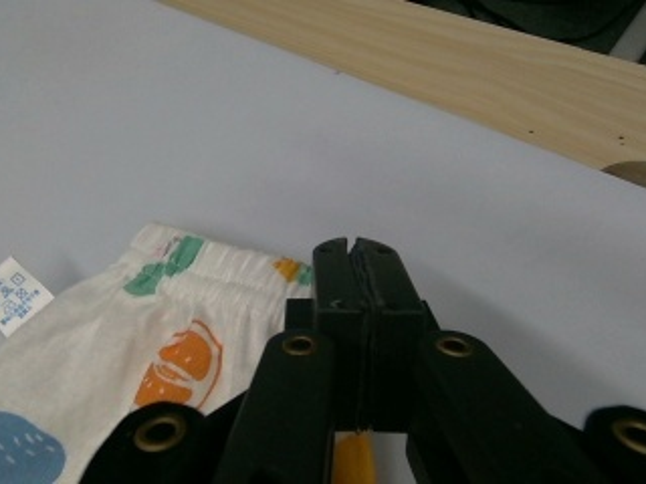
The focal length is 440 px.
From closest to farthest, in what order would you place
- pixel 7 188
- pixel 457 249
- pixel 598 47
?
pixel 457 249 → pixel 7 188 → pixel 598 47

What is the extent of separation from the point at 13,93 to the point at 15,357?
0.646 feet

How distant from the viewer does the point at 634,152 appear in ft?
0.661

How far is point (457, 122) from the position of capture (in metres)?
0.195

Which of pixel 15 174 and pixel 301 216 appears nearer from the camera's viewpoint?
pixel 301 216

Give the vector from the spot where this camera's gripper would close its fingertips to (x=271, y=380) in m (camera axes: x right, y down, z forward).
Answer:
(-0.012, 0.014, -0.048)

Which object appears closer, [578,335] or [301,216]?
[578,335]

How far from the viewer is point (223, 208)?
18.7cm

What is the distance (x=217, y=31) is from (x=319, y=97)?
3.68 inches

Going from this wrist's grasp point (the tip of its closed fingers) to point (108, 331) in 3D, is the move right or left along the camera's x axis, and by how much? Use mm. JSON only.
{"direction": "left", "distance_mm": 70}

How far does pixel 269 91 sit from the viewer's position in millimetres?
223

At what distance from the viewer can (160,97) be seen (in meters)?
0.233

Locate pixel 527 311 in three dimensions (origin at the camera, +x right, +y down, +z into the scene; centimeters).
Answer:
(6.7, 2.3, 14.6)

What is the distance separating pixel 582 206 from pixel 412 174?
6.3cm

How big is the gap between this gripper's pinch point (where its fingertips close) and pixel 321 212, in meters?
0.068

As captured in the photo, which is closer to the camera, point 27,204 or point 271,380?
point 271,380

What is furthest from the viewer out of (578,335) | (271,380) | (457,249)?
(457,249)

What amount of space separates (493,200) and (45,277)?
0.185m

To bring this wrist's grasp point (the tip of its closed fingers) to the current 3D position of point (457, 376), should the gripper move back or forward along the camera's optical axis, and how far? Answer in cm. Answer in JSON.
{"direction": "back", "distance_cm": 4.7}

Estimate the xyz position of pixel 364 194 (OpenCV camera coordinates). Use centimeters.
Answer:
(1.7, -1.9, 18.0)

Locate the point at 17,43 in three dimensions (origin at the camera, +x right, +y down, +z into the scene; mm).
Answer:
(-207, -134, 286)

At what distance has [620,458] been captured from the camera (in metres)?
0.054

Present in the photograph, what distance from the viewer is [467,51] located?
254 mm

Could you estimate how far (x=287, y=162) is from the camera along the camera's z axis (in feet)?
0.642

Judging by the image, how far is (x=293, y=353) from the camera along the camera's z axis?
0.071 m

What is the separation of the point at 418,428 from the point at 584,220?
0.122 metres

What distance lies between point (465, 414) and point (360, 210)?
124 millimetres
